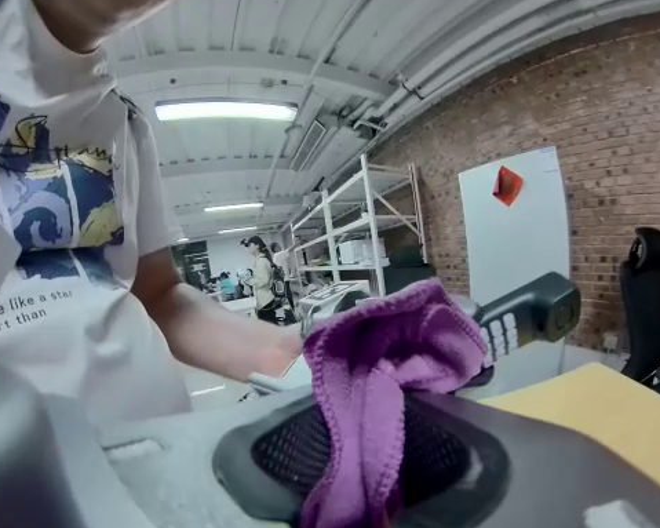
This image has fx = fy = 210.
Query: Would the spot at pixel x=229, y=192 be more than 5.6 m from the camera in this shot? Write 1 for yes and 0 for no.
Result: 0
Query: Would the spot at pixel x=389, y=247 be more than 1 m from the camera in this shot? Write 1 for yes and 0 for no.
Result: 1
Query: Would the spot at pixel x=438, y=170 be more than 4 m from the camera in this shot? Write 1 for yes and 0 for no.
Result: 0
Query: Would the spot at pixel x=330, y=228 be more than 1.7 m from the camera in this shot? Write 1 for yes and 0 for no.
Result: 1
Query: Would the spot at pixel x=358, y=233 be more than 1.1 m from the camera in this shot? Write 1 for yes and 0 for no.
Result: 1
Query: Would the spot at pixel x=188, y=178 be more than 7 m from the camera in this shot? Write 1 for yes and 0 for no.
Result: 0
